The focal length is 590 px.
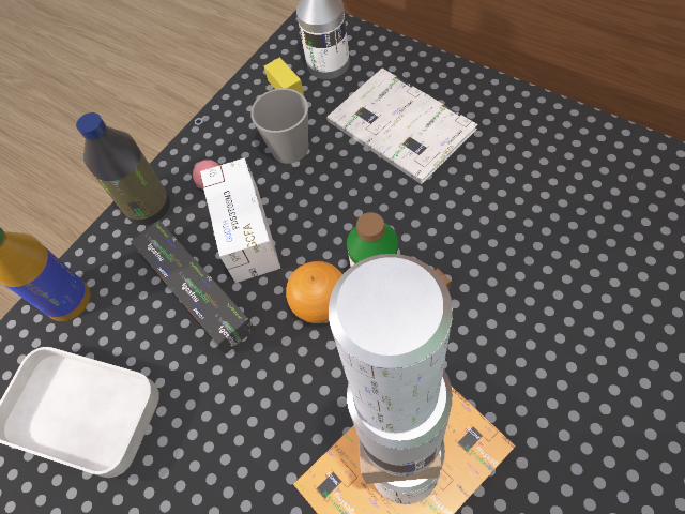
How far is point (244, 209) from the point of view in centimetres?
73.5

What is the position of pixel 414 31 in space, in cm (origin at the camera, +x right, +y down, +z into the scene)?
(13.0, -40.4, 105.2)

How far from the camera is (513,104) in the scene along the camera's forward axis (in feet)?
2.85

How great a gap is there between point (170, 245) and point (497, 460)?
0.47 metres

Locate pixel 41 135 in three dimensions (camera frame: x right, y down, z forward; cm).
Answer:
(-106.0, -42.7, 206.3)

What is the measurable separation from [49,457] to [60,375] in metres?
0.11

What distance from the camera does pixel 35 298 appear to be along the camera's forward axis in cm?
70.7

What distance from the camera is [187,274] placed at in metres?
0.74

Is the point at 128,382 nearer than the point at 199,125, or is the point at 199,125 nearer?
the point at 128,382

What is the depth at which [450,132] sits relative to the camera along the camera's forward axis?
2.760 feet

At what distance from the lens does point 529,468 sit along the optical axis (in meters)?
0.63

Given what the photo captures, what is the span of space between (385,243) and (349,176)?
210mm

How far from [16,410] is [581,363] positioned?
0.68m

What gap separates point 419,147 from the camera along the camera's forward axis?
83.4 cm

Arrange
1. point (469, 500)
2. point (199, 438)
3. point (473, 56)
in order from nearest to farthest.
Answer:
point (469, 500) → point (199, 438) → point (473, 56)

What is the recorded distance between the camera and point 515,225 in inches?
30.37

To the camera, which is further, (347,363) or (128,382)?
(128,382)
